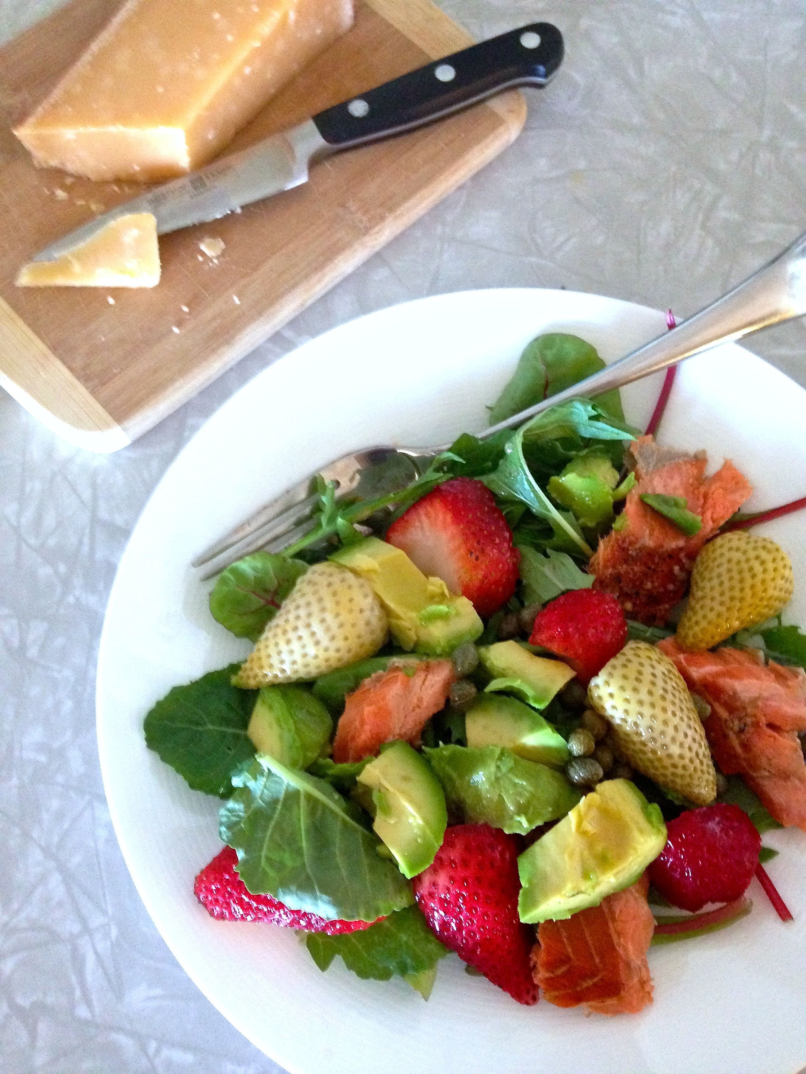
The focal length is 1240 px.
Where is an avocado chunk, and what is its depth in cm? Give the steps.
Position in the image: (590, 853)
Edge pixels: (518, 913), (654, 802)
Span in the image = sqrt((654 - 518)**2 + (913 - 802)**2) = 176 px
Physical span ~ 4.4 cm
Depth = focal length * physical span / span in the image = 1240 * 4.4 / 176 = 31.0 cm
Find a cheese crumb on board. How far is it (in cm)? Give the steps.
Position in the image: (104, 259)
Edge pixels: (17, 284), (156, 243)
Span in the image = sqrt((156 - 17)**2 + (284 - 243)**2) = 145 px
Physical span ~ 4.7 cm
Depth = focal length * physical span / span in the image = 1240 * 4.7 / 145 = 40.2 cm
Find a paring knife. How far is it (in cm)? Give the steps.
Position in the image: (338, 130)
Edge pixels: (33, 259), (558, 40)
Span in the image = sqrt((558 - 33)**2 + (259 - 40)**2) = 569 px
Physical span ~ 19.2 cm
Depth = focal length * physical span / span in the image = 1240 * 19.2 / 569 = 41.8 cm
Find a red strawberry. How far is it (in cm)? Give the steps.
Position in the image: (479, 906)
Edge pixels: (451, 828), (518, 1002)
Span in the image = sqrt((518 - 451)**2 + (1002 - 828)**2) = 186 px
Physical span ~ 4.8 cm
Depth = focal length * physical span / span in the image = 1240 * 4.8 / 186 = 32.0 cm
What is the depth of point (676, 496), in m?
0.353
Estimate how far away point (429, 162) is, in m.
0.428
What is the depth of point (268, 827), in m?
0.317
